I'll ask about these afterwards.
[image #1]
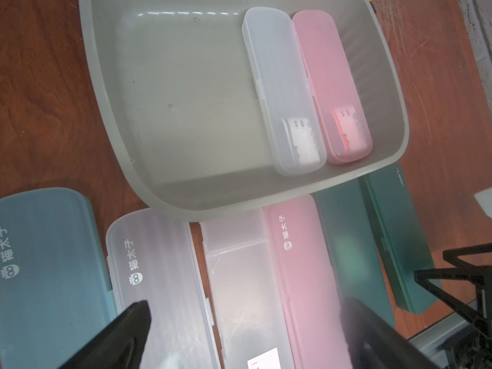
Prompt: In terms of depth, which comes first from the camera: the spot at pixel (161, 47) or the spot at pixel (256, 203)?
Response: The spot at pixel (256, 203)

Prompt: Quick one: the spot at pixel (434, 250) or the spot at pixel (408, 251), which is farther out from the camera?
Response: The spot at pixel (434, 250)

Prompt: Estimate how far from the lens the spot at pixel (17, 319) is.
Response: 0.160 meters

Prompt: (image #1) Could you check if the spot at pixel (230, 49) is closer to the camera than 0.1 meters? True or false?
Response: False

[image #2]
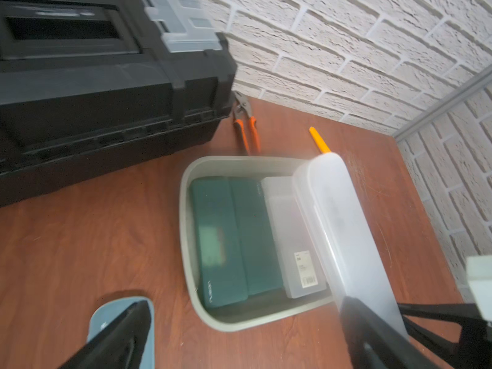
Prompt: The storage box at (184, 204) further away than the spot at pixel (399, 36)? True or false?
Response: False

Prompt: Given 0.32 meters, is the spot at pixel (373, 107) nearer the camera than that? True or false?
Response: False

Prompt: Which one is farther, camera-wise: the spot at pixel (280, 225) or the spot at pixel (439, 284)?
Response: The spot at pixel (439, 284)

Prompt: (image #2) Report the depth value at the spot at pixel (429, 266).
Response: 0.565 meters

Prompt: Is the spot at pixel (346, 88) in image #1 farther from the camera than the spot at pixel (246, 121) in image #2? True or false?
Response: False

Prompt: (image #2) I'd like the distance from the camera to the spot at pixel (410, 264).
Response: 0.537 meters

